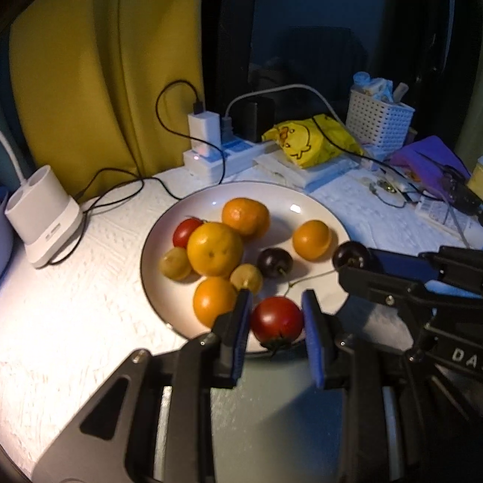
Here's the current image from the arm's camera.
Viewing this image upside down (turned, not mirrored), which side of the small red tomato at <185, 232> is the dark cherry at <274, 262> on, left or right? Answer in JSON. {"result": "left"}
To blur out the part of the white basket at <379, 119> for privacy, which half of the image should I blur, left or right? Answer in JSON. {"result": "right"}
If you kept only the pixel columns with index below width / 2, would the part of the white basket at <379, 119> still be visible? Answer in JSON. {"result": "no"}
